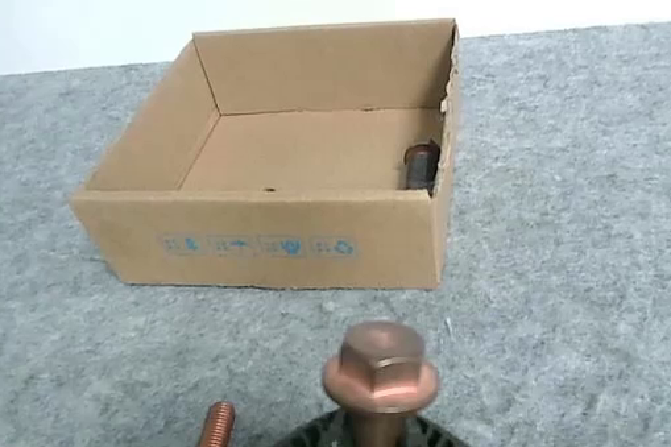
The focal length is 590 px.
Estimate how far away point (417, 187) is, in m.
0.29
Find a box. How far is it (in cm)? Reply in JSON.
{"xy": [256, 170], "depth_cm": 32.9}
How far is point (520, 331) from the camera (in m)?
0.24
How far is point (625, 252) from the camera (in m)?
0.26
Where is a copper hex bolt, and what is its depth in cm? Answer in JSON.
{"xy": [382, 379], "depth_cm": 10.9}
